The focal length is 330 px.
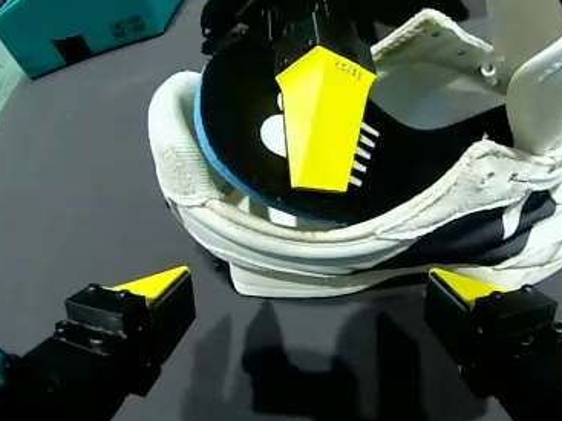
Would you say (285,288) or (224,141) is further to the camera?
(285,288)

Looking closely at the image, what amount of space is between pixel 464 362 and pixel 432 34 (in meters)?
0.11

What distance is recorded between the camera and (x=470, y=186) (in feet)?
0.27

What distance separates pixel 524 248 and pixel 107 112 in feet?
1.22

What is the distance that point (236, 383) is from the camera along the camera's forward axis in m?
0.17

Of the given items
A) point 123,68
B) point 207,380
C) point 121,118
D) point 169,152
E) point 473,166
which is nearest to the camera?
point 473,166

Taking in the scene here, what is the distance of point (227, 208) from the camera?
0.378 ft

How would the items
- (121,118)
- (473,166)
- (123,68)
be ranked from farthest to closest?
(123,68), (121,118), (473,166)

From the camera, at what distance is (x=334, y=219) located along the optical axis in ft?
0.33

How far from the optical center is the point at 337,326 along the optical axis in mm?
176

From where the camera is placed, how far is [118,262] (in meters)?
0.22

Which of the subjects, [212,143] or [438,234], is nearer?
[212,143]

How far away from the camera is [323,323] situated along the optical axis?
0.18 m

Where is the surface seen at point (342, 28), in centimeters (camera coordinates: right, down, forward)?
(1.8, -5.6, 8.7)

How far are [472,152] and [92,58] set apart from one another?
475 mm

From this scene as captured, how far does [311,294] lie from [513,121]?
138 mm

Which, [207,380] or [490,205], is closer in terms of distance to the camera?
[490,205]

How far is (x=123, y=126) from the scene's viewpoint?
0.28 metres

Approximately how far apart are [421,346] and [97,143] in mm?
322

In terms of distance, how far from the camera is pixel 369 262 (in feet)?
0.38

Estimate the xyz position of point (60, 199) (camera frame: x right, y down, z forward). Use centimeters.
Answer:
(-21.8, -0.1, 26.6)

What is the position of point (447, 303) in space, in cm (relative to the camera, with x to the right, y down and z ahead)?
(5.0, 3.1, 8.8)
